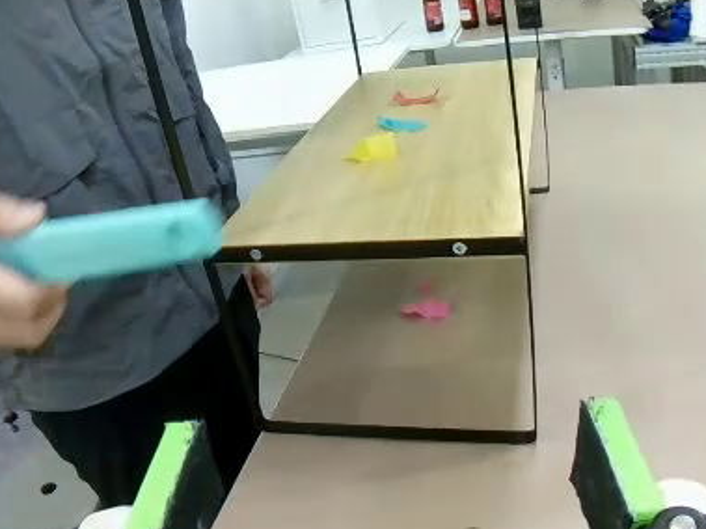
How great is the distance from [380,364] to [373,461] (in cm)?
11.0

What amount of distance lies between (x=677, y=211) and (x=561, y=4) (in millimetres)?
1871

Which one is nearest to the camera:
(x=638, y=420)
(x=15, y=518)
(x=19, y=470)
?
(x=638, y=420)

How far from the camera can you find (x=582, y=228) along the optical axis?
0.68m

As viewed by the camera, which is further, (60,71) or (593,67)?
(593,67)

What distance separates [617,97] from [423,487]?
0.81 metres

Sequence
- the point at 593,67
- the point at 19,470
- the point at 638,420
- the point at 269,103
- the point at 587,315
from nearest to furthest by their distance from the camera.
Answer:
the point at 638,420 → the point at 587,315 → the point at 19,470 → the point at 269,103 → the point at 593,67

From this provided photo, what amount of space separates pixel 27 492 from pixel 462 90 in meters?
1.02

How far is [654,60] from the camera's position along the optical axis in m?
1.85

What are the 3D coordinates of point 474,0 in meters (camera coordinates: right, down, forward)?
(0.431, -0.929, 2.248)

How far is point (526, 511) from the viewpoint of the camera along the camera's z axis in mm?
395

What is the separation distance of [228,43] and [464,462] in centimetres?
224.9

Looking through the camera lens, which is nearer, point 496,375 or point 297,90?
point 496,375

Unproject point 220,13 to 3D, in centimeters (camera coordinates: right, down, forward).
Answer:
(-48.7, -91.6, 234.0)

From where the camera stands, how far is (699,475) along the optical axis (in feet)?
1.25

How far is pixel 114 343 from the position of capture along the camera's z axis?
2.082ft

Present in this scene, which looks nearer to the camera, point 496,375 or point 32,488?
point 496,375

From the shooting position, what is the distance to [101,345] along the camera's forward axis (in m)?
0.63

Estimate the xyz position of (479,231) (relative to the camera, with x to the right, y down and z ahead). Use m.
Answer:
(0.071, -0.018, 0.377)

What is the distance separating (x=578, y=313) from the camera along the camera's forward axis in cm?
55.9

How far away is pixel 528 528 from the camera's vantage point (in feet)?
1.26

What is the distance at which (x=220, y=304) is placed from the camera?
0.45m

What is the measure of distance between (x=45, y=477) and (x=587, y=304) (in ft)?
3.31
